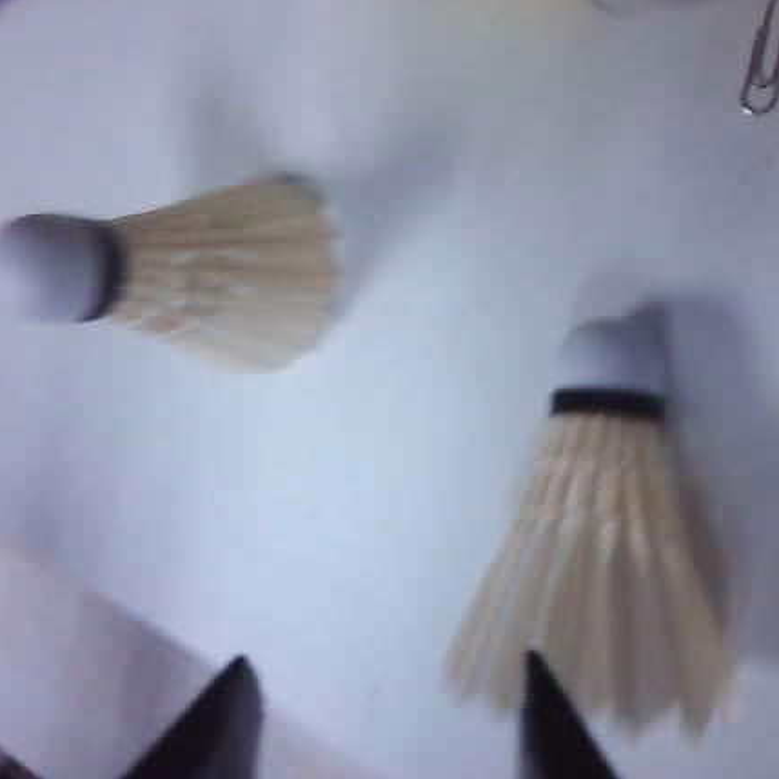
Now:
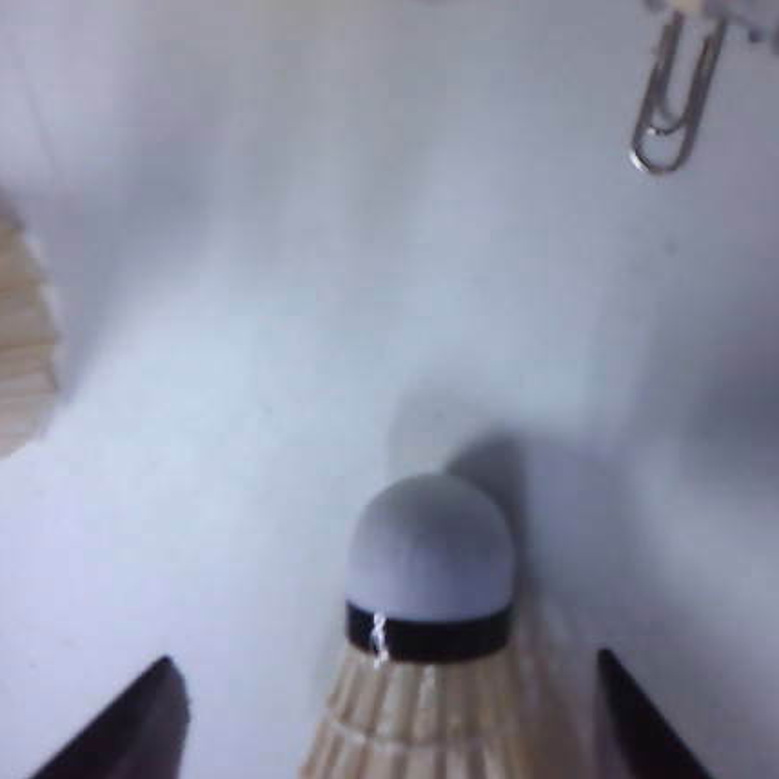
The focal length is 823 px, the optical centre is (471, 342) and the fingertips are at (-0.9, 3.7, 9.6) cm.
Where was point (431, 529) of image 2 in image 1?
[612, 337]
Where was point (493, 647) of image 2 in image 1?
[654, 413]
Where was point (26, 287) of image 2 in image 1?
[319, 238]
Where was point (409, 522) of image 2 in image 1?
[597, 334]
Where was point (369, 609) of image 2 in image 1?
[571, 386]
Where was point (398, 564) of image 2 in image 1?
[591, 356]
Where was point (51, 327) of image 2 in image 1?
[334, 265]
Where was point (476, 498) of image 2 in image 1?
[640, 329]
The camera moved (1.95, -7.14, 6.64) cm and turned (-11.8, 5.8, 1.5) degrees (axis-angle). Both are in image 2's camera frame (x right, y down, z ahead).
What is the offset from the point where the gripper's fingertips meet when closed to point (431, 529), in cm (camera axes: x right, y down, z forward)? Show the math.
Same point in image 1: (612, 337)
Lens distortion: small
Without the rotation = (612, 337) rotated by (11.8, -5.8, -1.5) degrees = (527, 163)
Parallax in y = 163 − 529 = -366 px
Pixels from centre = 163 − 342 = -179 px
Depth = (focal length × move down − pixels from centre × move ahead) ÷ parallax = (823 × (-7.14) − (-179) × 6.64) ÷ (-366) = (-5876.22 − (-1188.56)) ÷ (-366) = -4687.66 ÷ (-366) = 12.8 cm
Right of the camera = (x − centre x) × depth ÷ focal length = (431 − 471) × 12.8 ÷ 823 = -0.6 cm
Down from the camera = (y − centre y) × depth ÷ focal length = (529 − 342) × 12.8 ÷ 823 = 2.9 cm
From the fingertips = (right, down, depth) − fingertips = (-0.6, 2.9, 12.8) − (-0.9, 3.7, 9.6) = (0.3, -0.8, 3.2) cm
Would closing now pinch that exact spot? no
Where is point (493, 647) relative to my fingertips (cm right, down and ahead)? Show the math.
Same point in image 1: (654, 413)
Lens distortion: small
Without the rotation = (654, 413) rotated by (11.8, -5.8, -1.5) degrees = (568, 239)
Parallax in y = 239 − 647 = -408 px
Pixels from centre = 239 − 342 = -103 px
Depth = (focal length × move down − pixels from centre × move ahead) ÷ parallax = (823 × (-7.14) − (-103) × 6.64) ÷ (-408) = (-5876.22 − (-683.92)) ÷ (-408) = -5192.3 ÷ (-408) = 12.7 cm
Right of the camera = (x − centre x) × depth ÷ focal length = (493 − 471) × 12.7 ÷ 823 = 0.3 cm
Down from the camera = (y − centre y) × depth ÷ focal length = (647 − 342) × 12.7 ÷ 823 = 4.7 cm
From the fingertips = (right, down, depth) − fingertips = (0.3, 4.7, 12.7) − (-0.9, 3.7, 9.6) = (1.2, 1.0, 3.1) cm
Would closing now pinch that exact spot? no
